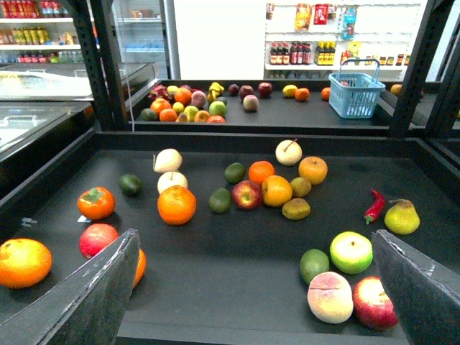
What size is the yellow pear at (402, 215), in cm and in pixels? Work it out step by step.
Physical size ≈ 8.8 cm
Opposite edges: (402, 198), (402, 235)
Size in the image = 235 − 198 = 37 px
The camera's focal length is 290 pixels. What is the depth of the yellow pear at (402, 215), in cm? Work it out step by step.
Depth = focal length × physical size / size in the image = 290 × 8.8 / 37 = 69.0 cm
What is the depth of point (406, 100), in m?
0.980
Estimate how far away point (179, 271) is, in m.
0.600
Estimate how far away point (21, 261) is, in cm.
53.0
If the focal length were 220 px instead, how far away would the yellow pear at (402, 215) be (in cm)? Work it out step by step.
Depth = focal length × physical size / size in the image = 220 × 8.8 / 37 = 52.3 cm
